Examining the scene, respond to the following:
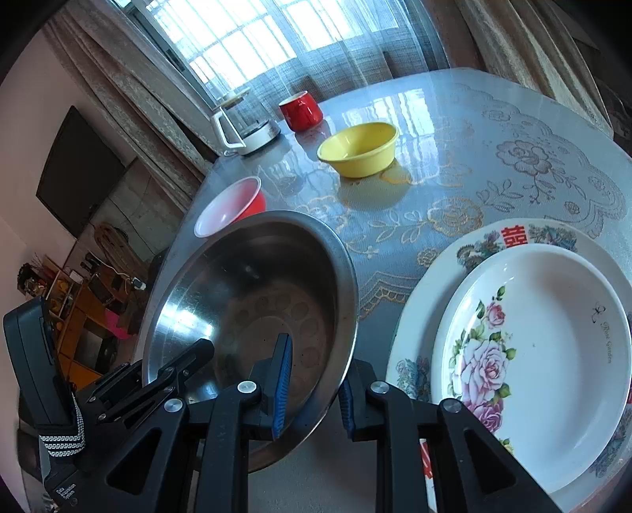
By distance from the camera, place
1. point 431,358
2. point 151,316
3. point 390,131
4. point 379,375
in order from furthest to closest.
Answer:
point 151,316
point 390,131
point 379,375
point 431,358

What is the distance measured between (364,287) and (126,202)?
167.3 centimetres

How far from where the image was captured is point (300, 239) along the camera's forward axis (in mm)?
151

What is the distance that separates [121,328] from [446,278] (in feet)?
6.41

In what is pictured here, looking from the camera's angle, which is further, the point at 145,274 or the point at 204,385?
the point at 145,274

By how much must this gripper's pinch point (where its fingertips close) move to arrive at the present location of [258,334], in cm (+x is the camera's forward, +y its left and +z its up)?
(4.9, 4.1, -0.8)

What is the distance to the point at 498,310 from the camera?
0.392 feet

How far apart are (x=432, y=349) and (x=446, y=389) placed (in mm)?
24

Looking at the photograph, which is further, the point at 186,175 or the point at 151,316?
the point at 186,175

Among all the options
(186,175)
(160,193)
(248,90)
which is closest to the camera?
(248,90)

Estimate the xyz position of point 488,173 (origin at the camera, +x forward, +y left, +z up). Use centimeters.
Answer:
(20.3, -20.3, 11.7)

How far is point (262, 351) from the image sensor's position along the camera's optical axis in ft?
0.55

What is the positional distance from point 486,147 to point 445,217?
0.519 ft

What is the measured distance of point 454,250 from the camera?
0.447ft

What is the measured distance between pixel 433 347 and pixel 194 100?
3.731 ft

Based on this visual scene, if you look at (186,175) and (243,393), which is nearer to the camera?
(243,393)

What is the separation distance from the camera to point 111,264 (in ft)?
4.91

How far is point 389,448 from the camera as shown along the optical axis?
0.05 meters

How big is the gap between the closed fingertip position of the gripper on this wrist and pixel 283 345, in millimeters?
27

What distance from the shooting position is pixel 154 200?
1.22 m

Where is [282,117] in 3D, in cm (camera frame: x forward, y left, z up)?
(88.6, 12.4, 68.4)

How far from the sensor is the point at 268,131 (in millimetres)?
531

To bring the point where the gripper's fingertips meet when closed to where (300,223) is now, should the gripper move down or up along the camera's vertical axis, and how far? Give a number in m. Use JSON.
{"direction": "up", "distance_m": 0.068}

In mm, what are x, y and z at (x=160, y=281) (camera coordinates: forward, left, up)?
(400, 286, -13)

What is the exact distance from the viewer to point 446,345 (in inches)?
4.36

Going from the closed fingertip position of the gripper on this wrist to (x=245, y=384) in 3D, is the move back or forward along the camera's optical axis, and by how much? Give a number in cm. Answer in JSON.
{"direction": "back", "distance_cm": 4.9}

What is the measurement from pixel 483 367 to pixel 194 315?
210mm
